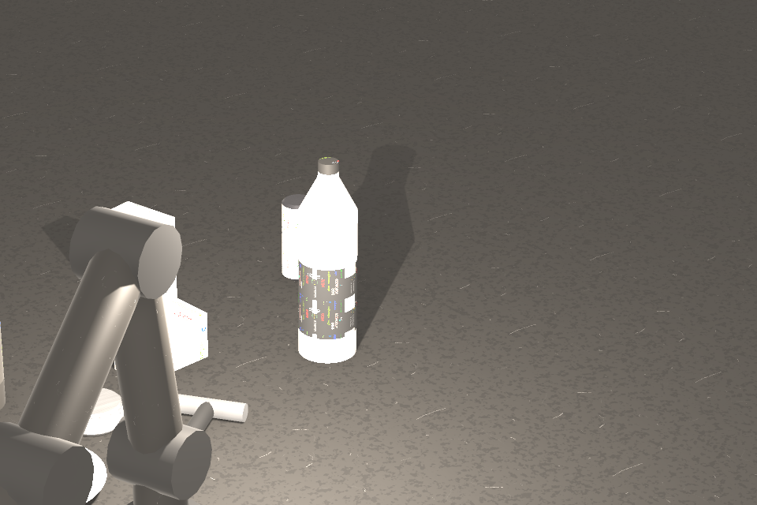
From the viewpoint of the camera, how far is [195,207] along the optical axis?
145.67 inches

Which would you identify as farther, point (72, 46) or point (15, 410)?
point (72, 46)

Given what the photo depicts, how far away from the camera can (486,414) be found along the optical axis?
3061 mm

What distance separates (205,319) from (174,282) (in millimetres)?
113

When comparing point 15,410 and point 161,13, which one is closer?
point 15,410

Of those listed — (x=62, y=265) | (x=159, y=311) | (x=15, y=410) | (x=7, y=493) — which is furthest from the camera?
(x=62, y=265)

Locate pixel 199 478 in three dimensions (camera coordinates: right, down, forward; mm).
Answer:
(-227, 287, 2702)

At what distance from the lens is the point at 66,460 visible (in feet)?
7.410

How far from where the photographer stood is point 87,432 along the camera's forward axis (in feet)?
9.783

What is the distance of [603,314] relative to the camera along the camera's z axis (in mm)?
3353

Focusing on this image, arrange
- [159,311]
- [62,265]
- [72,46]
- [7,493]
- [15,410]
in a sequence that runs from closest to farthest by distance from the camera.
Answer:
[7,493] < [159,311] < [15,410] < [62,265] < [72,46]

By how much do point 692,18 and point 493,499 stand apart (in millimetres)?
2047

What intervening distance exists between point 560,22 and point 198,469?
7.071 ft

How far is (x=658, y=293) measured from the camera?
3424 millimetres

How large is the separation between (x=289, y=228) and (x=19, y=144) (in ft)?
2.529

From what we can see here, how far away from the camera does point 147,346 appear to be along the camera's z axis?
2.562 m

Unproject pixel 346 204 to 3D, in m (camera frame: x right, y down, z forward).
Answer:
(-0.047, -0.070, 3.107)

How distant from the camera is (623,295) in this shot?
134.42 inches

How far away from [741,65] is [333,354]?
154.1cm

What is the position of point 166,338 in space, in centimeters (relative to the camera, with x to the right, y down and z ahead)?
(-25.8, 10.5, 258.5)

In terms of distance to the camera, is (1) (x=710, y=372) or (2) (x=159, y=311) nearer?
(2) (x=159, y=311)

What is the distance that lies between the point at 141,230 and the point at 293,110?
5.457ft

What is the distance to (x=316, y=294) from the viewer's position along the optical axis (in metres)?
3.147
